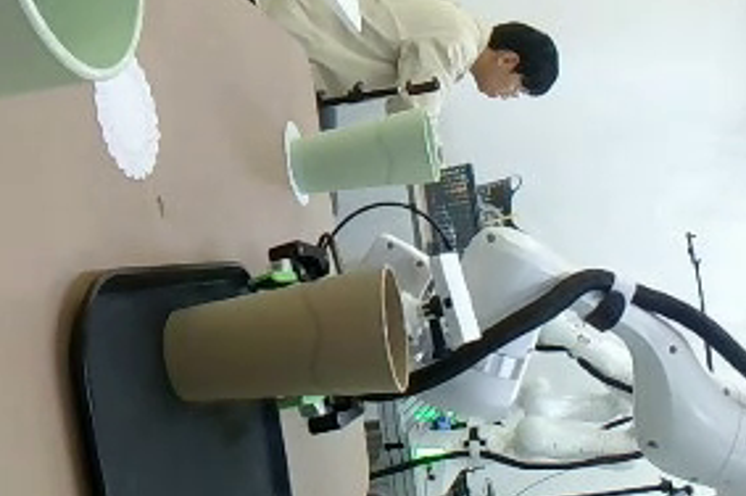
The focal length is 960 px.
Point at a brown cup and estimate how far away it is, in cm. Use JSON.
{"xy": [328, 333], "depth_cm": 60.2}
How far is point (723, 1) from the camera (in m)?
3.369
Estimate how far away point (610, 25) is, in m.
3.433
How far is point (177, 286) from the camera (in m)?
0.680
